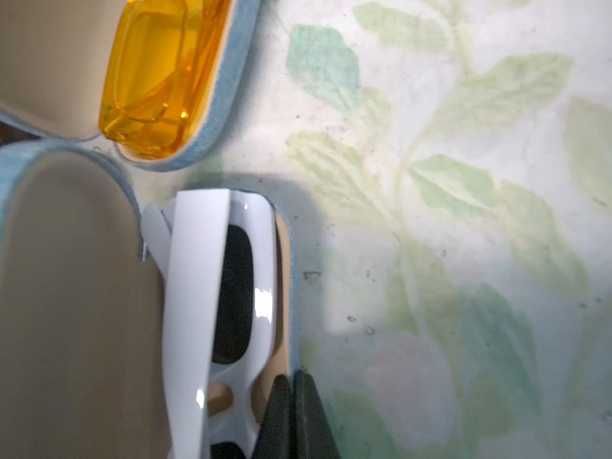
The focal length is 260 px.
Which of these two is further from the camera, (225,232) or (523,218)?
(523,218)

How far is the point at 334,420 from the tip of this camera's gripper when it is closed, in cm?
2.7

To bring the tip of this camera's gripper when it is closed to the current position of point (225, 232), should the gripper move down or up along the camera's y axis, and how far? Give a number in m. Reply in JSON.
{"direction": "up", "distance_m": 0.052}

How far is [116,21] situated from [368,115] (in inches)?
4.50

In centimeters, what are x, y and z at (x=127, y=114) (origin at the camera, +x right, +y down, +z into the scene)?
(-7.6, -4.6, 10.6)

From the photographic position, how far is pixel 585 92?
11.4cm

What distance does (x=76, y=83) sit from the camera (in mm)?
98

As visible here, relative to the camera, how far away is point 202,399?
2.84 inches

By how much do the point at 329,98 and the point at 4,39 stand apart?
0.386ft

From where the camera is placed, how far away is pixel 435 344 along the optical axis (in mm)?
104

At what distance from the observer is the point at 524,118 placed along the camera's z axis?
4.52 inches

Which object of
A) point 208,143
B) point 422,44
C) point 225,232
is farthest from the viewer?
point 422,44

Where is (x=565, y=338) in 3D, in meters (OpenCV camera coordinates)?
(0.096, 0.037, 0.101)

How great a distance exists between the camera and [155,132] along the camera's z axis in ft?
0.338

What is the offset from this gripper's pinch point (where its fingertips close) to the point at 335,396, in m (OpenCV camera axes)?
(0.017, 0.011, 0.010)

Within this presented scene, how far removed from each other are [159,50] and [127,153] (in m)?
0.043

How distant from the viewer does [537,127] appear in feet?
0.373

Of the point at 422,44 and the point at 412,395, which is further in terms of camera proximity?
the point at 422,44

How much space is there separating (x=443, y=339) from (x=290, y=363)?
6.1 centimetres

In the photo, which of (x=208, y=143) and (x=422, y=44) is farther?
(x=422, y=44)

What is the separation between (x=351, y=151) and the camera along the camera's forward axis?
0.120 metres

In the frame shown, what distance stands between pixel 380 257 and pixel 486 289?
0.042 metres

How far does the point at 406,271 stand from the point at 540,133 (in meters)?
0.076

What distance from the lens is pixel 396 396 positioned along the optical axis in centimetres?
10.2

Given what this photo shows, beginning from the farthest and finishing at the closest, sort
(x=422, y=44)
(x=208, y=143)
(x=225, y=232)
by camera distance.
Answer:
(x=422, y=44) → (x=208, y=143) → (x=225, y=232)

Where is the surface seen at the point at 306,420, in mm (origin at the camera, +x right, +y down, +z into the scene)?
(0, 49, 70)

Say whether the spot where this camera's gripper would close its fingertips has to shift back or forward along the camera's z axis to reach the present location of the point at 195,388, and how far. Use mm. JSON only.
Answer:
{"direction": "back", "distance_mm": 22}
